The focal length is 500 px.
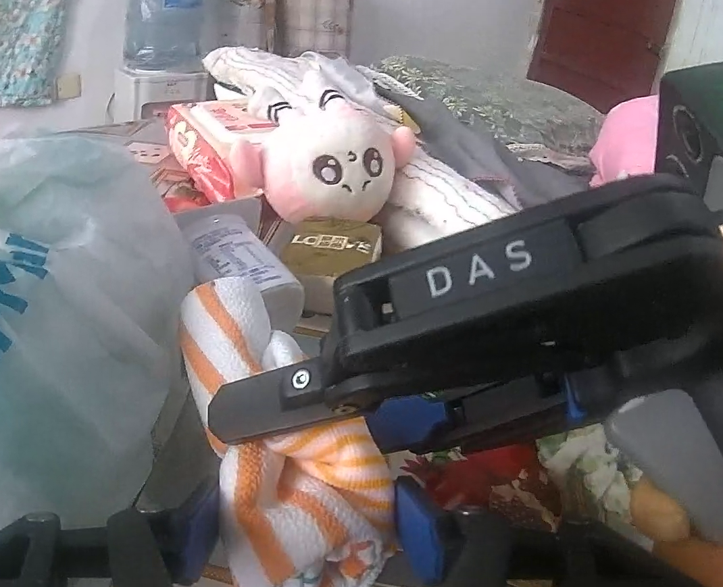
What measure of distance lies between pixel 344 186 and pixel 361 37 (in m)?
1.899

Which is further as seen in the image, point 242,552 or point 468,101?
point 468,101

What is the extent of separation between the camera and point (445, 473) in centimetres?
19.9

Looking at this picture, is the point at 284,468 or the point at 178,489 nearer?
the point at 284,468

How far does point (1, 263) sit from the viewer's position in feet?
0.404

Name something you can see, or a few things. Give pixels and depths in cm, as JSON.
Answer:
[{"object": "knotted orange-and-white striped cloth roll", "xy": [304, 496], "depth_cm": 12.6}]

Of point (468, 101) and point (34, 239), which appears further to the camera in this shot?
point (468, 101)

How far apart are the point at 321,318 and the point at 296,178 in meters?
0.098

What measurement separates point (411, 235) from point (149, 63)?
1.450 m

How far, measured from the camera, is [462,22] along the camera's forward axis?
85.56 inches

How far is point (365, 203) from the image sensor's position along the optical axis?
325mm

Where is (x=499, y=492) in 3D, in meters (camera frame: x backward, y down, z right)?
(-0.193, 0.082, 0.060)

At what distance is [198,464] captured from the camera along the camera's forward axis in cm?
18.1

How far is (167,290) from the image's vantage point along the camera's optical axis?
190 millimetres

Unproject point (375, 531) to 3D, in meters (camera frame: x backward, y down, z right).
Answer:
(-0.127, 0.065, 0.005)

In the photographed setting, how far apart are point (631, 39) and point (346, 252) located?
2615 mm

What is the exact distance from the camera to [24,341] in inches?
4.75

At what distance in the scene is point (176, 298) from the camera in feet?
0.644
